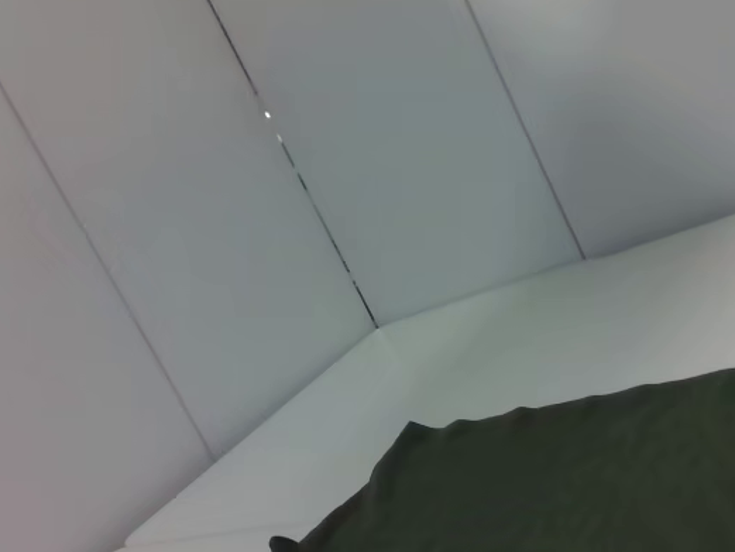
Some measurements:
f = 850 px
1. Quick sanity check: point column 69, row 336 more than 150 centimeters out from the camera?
no
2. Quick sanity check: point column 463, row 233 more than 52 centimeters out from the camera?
yes
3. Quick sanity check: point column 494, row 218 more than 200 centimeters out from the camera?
no
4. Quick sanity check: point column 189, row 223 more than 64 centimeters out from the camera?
yes
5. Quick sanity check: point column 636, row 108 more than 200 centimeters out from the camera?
no
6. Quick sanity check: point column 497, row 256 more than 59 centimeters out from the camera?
yes
